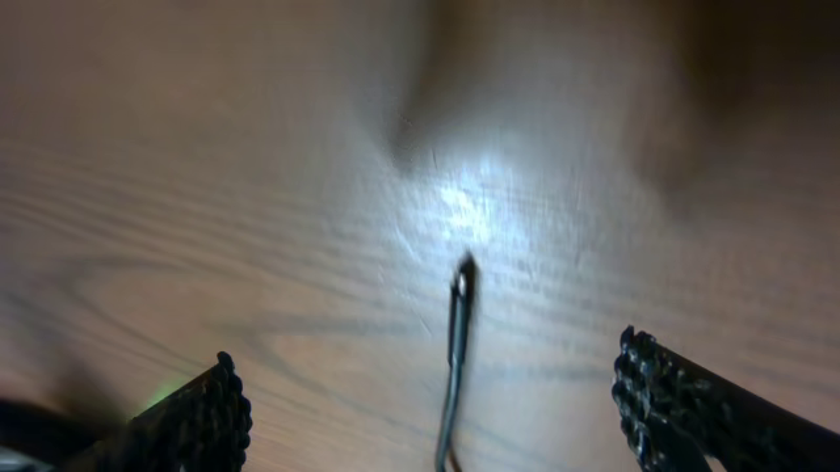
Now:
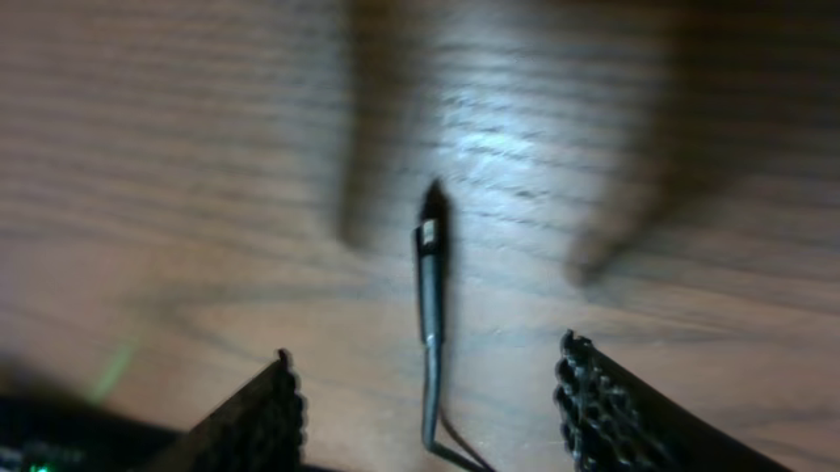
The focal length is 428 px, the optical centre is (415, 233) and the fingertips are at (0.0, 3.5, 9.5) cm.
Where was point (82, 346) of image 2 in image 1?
[152, 363]
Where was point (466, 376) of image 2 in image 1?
[476, 410]
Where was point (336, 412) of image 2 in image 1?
[362, 442]
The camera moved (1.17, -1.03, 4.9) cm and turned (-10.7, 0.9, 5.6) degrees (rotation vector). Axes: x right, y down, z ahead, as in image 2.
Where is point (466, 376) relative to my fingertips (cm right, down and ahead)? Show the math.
Match in image 1: (476, 410)
Lens distortion: small
Without the rotation = (476, 410) rotated by (10.7, -0.9, -5.6) degrees = (478, 316)
Shift in y = 316 − 376 = -60 px
Pixels from centre = 316 − 233 = 83 px
Depth = (focal length × move down − pixels from centre × move ahead) / shift = (428 × (-1.03) − 83 × 4.9) / (-60) = (-440.84 − 406.7) / (-60) = -847.54 / (-60) = 14.1 cm
Right of the camera = (x − centre x) × depth / focal length = (466 − 415) × 14.1 / 428 = 1.7 cm
Down from the camera = (y − centre y) × depth / focal length = (376 − 233) × 14.1 / 428 = 4.7 cm
Offset = (right, down, depth) − fingertips = (1.7, 4.7, 14.1) − (0.0, 3.5, 9.5) = (1.7, 1.2, 4.6) cm
Would closing now pinch that exact spot? no
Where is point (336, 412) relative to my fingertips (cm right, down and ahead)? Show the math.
Match in image 1: (362, 442)
Lens distortion: small
Without the rotation = (362, 442) rotated by (10.7, -0.9, -5.6) degrees = (375, 355)
Shift in y = 355 − 412 = -57 px
Pixels from centre = 355 − 233 = 122 px
Depth = (focal length × move down − pixels from centre × move ahead) / shift = (428 × (-1.03) − 122 × 4.9) / (-57) = (-440.84 − 597.8) / (-57) = -1038.64 / (-57) = 18.2 cm
Right of the camera = (x − centre x) × depth / focal length = (336 − 415) × 18.2 / 428 = -3.4 cm
Down from the camera = (y − centre y) × depth / focal length = (412 − 233) × 18.2 / 428 = 7.6 cm
Offset = (right, down, depth) − fingertips = (-3.4, 7.6, 18.2) − (0.0, 3.5, 9.5) = (-3.4, 4.1, 8.7) cm
Would closing now pinch that exact spot? no
